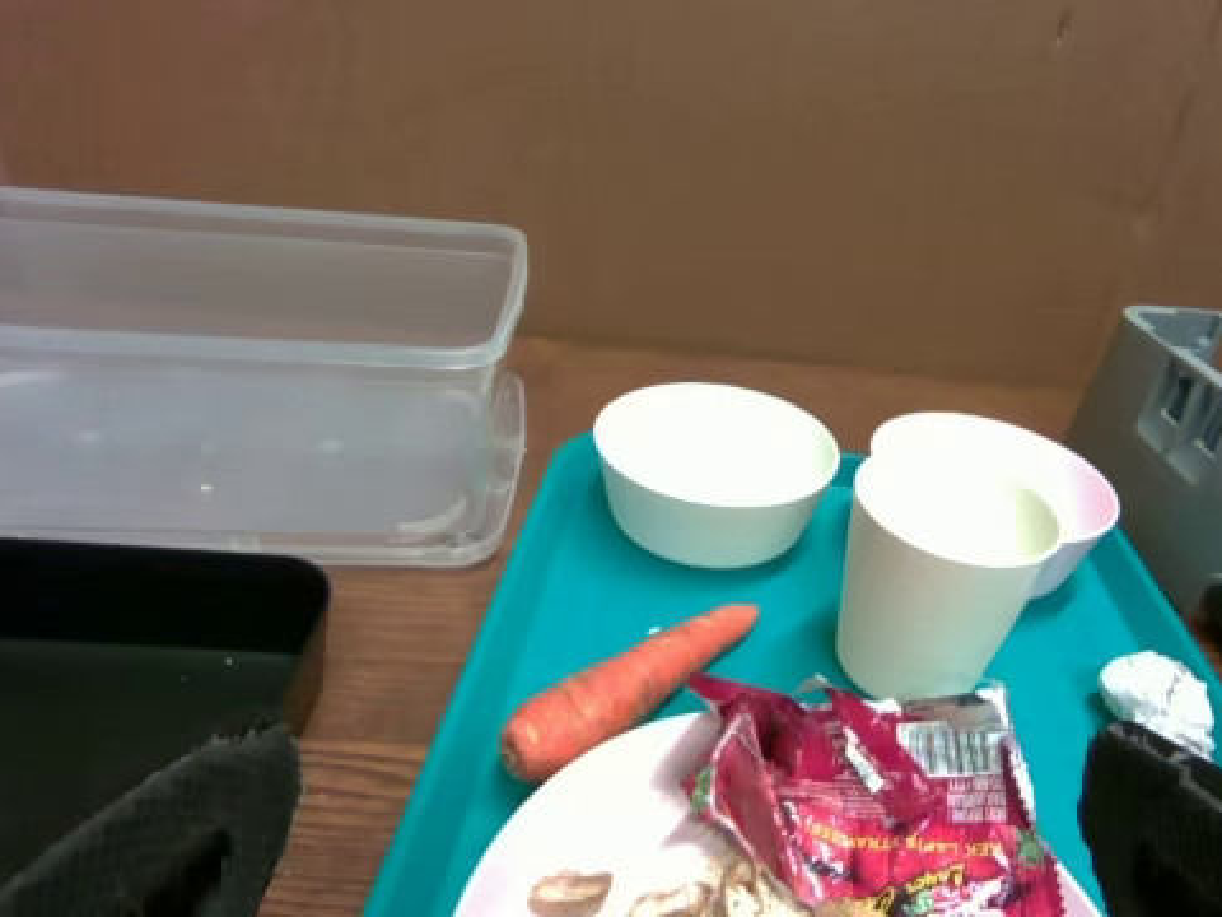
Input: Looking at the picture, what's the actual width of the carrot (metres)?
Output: roughly 0.023 metres
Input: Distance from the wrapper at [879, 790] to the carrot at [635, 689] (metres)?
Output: The distance is about 0.088 metres.
